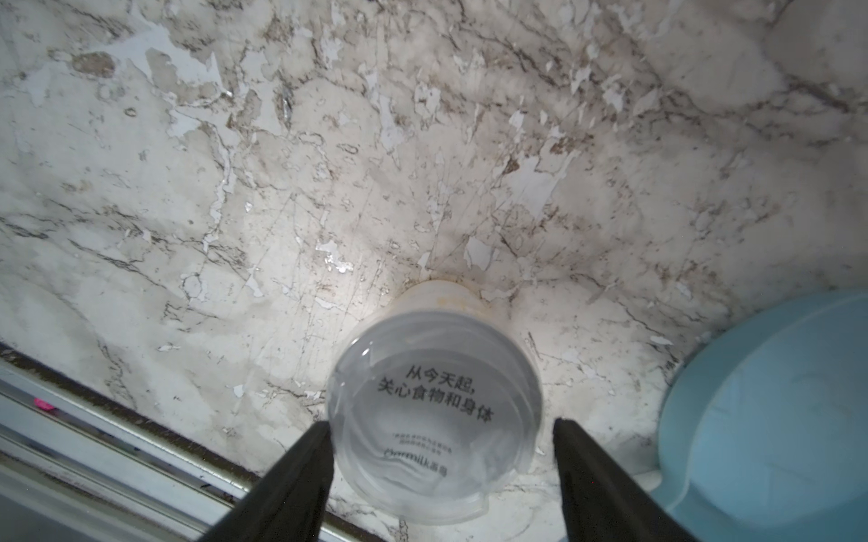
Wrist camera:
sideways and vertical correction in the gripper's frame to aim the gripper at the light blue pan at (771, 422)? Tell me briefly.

You'd move 17.7 cm to the right and 5.2 cm down.

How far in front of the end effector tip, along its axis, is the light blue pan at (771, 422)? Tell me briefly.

Roughly 4.9 cm.

